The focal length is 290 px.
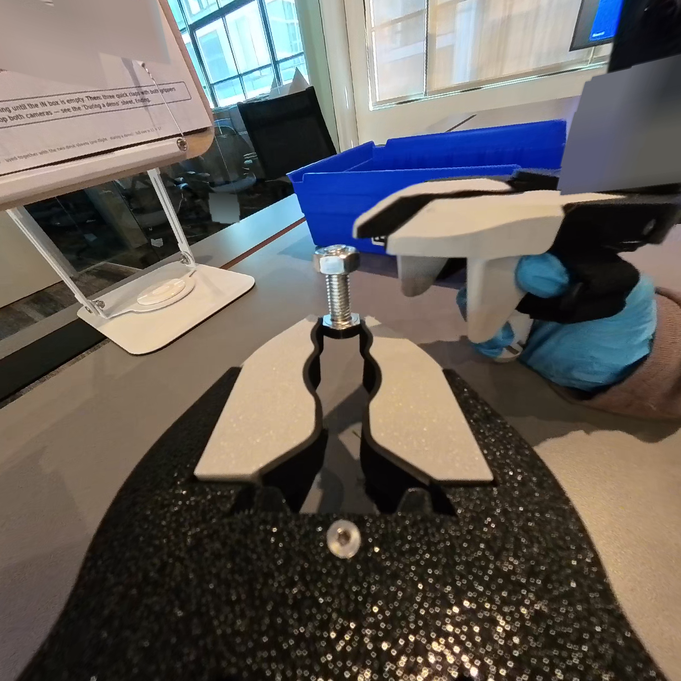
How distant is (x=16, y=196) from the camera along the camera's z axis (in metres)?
0.24

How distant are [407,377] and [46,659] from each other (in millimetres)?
88

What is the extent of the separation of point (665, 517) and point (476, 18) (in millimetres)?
4402

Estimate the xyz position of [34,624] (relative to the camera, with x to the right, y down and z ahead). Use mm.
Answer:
(-148, 137, 138)

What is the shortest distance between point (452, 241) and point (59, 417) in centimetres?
33.2

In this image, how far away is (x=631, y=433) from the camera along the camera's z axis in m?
0.16

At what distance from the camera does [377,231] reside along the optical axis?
0.12 meters

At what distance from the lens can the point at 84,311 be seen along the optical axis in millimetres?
398

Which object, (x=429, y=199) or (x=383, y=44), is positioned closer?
(x=429, y=199)

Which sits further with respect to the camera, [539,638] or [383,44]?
[383,44]

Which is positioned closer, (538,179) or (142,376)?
(538,179)

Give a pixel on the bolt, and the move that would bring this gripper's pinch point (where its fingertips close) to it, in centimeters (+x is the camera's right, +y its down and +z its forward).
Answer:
(337,294), offset (-0.1, -1.0, -2.6)

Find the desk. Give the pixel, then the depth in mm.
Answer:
[110,405], 247 mm

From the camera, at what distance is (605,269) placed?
0.12m

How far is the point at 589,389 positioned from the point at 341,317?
167mm

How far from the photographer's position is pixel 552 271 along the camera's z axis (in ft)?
0.36

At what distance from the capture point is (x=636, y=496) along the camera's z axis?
0.14 meters

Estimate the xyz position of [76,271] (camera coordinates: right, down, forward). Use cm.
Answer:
(-274.3, -71.8, 297.2)

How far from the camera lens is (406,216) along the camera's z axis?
11.8cm
